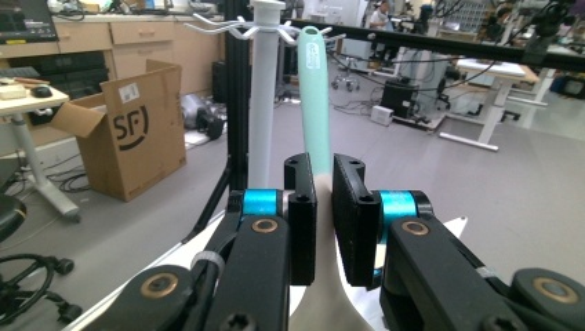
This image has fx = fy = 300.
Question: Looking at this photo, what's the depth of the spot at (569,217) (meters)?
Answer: 1.941

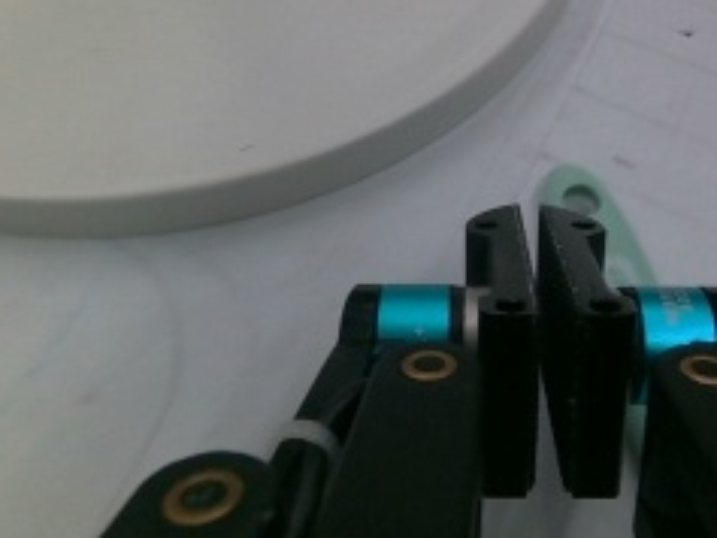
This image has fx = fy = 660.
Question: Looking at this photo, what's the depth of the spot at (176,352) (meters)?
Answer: 0.119

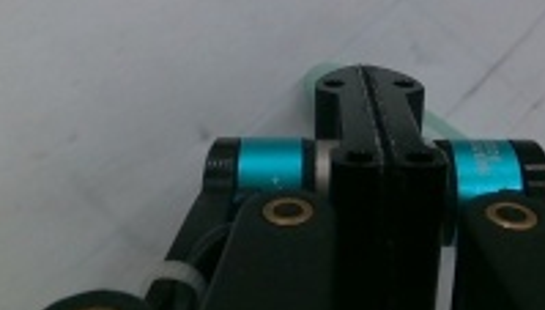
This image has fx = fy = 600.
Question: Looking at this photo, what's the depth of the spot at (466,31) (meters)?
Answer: 0.126

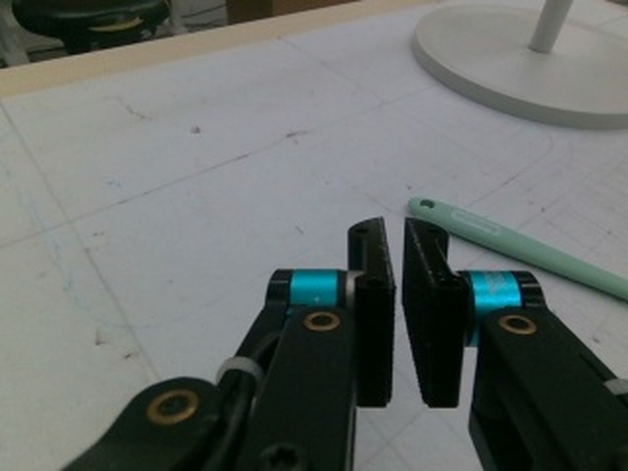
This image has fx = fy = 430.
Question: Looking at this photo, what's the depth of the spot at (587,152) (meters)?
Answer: 0.253

